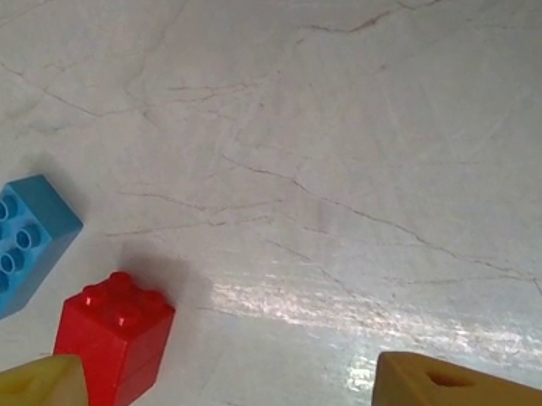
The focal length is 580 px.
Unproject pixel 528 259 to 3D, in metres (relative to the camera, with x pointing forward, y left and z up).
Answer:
(0.174, -0.073, -0.016)

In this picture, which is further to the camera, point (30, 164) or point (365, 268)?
point (30, 164)

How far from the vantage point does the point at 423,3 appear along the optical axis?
0.169m

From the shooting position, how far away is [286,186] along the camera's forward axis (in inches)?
7.85

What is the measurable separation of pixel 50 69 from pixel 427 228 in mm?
160

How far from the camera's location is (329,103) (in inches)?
7.35

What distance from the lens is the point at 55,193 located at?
9.54 inches

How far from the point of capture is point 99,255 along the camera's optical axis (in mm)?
241

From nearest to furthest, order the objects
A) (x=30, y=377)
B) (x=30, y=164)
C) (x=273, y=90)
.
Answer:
1. (x=30, y=377)
2. (x=273, y=90)
3. (x=30, y=164)

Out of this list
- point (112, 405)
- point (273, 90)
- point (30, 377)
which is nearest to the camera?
point (30, 377)

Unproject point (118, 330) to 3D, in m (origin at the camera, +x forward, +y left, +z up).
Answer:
(0.207, 0.055, -0.046)

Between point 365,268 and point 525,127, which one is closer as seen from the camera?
point 525,127

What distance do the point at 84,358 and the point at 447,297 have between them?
130mm

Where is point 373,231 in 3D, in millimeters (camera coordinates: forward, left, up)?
(191, -33, -9)

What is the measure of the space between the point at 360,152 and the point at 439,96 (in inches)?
1.15

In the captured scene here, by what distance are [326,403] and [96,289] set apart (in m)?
0.094

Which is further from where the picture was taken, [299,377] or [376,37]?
[299,377]

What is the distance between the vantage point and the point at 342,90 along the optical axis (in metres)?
0.184

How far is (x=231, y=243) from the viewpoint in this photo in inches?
8.40

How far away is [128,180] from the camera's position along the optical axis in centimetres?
22.6

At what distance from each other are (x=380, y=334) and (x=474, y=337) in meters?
0.029

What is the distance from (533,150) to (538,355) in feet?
0.199

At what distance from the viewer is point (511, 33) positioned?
162mm
